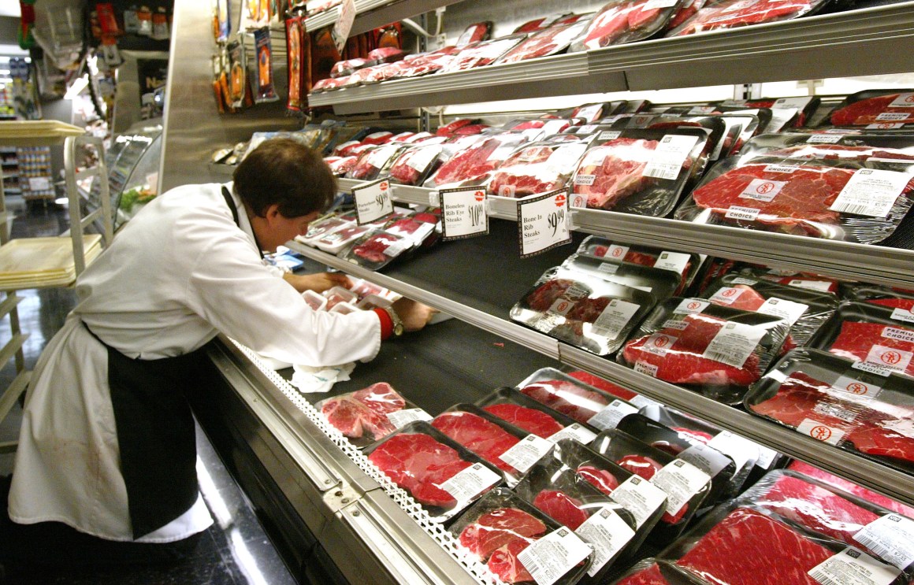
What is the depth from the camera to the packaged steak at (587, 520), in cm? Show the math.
Opposite edges: (524, 477), (616, 560)
Physical size across the view ≈ 28.9 cm
Size in pixels = √((616 − 524)² + (560 − 477)²) = 124 px
Focal length ≈ 570 px
Distance = focal length × physical size / size in pixels = 570 × 28.9 / 124 = 132.8 cm
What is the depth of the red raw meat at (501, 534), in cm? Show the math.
Opposite edges: (461, 545), (536, 517)
Physical size across the view ≈ 18.0 cm
Size in pixels = √((536 − 461)² + (545 − 517)²) = 80 px
Distance = focal length × physical size / size in pixels = 570 × 18.0 / 80 = 128.2 cm
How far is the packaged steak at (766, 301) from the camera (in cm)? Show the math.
Opposite edges: (717, 279), (809, 341)
Physical size across the view ≈ 29.5 cm
Size in pixels = √((809 − 717)² + (341 − 279)²) = 111 px
Distance = focal length × physical size / size in pixels = 570 × 29.5 / 111 = 151.5 cm
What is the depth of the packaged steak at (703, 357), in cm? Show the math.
Opposite edges: (644, 321), (769, 367)
Physical size across the view ≈ 31.0 cm
Size in pixels = √((769 − 644)² + (367 − 321)²) = 133 px
Distance = focal length × physical size / size in pixels = 570 × 31.0 / 133 = 132.9 cm
